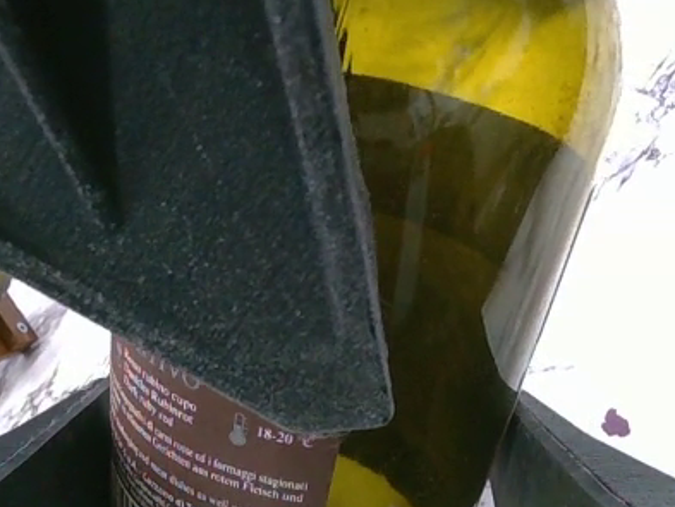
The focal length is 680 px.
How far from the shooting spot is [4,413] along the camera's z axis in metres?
0.392

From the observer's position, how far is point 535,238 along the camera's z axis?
0.332 feet

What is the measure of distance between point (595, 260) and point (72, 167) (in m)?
0.209

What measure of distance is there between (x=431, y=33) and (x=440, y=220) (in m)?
0.024

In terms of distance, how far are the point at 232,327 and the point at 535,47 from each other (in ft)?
0.177

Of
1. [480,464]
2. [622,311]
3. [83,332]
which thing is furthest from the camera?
[83,332]

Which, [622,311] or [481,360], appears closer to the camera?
[481,360]

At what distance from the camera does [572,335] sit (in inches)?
8.75

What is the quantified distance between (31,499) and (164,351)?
0.049 meters

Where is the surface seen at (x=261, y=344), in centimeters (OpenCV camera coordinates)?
(-0.8, 0.9, 6.9)

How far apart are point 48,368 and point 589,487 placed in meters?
0.371

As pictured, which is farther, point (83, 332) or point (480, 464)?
point (83, 332)

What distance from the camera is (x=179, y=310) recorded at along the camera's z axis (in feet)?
0.221

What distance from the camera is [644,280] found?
220 millimetres

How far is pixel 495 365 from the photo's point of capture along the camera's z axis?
0.109 m

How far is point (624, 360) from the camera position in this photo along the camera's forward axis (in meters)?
0.208

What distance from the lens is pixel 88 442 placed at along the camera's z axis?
0.397 ft

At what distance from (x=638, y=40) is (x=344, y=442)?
252 millimetres

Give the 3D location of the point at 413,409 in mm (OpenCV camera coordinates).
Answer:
(12, 24, 102)

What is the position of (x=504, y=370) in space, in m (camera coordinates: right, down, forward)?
(0.028, 0.020, 0.111)

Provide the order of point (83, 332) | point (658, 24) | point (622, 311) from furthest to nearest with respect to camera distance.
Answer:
point (83, 332) → point (658, 24) → point (622, 311)

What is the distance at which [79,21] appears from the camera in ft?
0.180
